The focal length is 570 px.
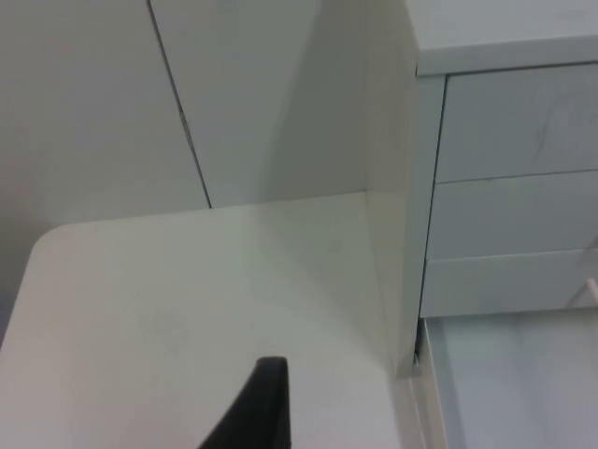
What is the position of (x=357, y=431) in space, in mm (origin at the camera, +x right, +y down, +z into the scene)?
(48, 173, 507)

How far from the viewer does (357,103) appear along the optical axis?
0.609 metres

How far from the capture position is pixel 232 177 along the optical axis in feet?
2.218

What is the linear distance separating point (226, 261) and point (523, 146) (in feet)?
1.301

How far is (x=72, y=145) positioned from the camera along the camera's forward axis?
62.5 cm

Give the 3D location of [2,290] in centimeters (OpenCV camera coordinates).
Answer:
(-41.7, 7.7, 80.3)

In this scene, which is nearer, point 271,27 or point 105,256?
point 271,27

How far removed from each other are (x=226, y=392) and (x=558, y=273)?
310 millimetres

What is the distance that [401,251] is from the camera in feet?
1.344

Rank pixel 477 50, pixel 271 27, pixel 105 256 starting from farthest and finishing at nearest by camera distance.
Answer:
pixel 105 256 → pixel 271 27 → pixel 477 50

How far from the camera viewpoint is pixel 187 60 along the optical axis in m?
0.557

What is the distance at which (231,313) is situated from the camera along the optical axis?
1.984 feet

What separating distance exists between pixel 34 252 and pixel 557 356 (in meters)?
0.581

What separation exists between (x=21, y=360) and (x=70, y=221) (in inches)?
7.58

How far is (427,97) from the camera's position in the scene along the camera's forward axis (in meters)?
0.302

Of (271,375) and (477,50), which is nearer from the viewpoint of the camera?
(271,375)

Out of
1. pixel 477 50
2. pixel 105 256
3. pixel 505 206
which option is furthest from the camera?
pixel 105 256

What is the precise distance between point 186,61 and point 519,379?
0.425 meters

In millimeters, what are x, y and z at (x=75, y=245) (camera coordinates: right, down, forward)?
(-272, 13, 691)

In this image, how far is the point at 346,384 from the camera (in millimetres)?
539

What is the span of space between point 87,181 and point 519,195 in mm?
490

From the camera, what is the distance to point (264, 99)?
597 millimetres

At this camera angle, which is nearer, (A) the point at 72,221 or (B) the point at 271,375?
(B) the point at 271,375
